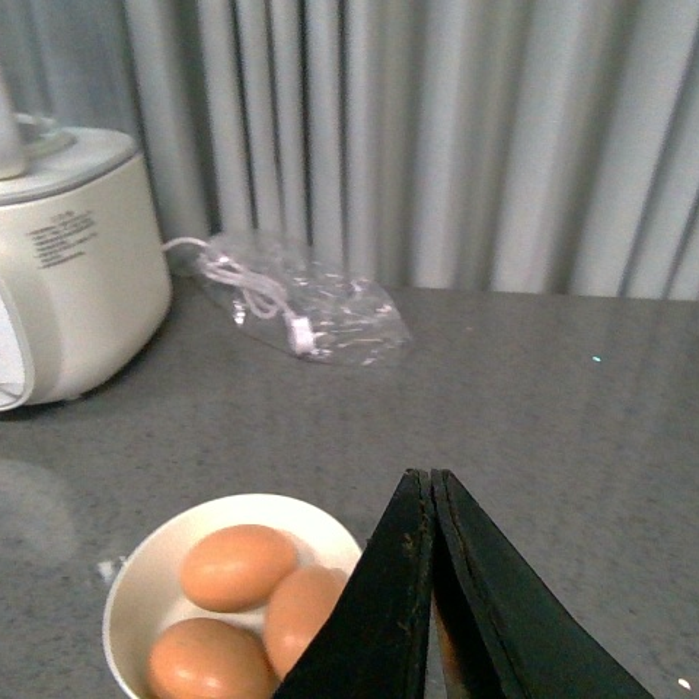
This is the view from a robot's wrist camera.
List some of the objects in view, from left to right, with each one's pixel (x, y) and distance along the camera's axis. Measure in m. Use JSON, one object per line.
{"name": "white bowl", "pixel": [146, 597], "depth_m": 0.283}
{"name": "brown egg", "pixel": [192, 658], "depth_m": 0.243}
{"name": "brown egg", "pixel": [235, 568], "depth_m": 0.286}
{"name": "white power cord", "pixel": [264, 296], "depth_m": 0.572}
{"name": "clear plastic bag", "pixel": [273, 287], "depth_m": 0.573}
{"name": "brown egg", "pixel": [297, 609], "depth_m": 0.263}

